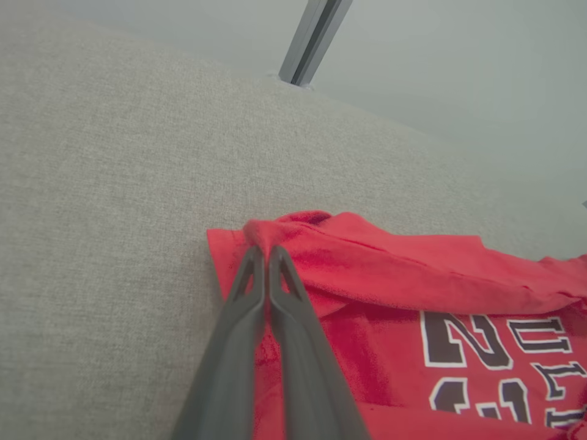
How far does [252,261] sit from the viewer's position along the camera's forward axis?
0.306 ft

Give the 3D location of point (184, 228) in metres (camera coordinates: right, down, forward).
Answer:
(-0.061, 0.005, 0.165)

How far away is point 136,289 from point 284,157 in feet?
0.494

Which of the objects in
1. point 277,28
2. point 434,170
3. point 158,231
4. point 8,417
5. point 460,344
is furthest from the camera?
point 277,28

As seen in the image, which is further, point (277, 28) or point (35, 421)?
point (277, 28)

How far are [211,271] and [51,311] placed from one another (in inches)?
2.84

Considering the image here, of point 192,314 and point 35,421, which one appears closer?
point 35,421

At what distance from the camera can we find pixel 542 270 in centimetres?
25.1

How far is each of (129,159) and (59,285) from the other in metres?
0.087

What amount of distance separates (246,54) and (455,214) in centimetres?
50.9

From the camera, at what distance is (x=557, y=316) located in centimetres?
24.8

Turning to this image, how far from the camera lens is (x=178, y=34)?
0.554m

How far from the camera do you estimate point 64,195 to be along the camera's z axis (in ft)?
0.487

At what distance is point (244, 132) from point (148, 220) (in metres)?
0.116

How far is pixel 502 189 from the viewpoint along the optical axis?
396 mm

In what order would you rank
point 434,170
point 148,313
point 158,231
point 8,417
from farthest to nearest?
1. point 434,170
2. point 158,231
3. point 148,313
4. point 8,417

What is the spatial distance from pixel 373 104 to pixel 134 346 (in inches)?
28.32

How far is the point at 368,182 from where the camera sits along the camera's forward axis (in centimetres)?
26.7

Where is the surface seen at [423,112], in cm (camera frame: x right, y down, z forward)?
(30.9, -25.8, 74.3)

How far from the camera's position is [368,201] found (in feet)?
0.814

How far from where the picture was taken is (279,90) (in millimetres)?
333

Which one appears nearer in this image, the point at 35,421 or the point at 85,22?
the point at 35,421

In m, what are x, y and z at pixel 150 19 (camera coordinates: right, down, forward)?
(-0.259, -0.364, 0.530)
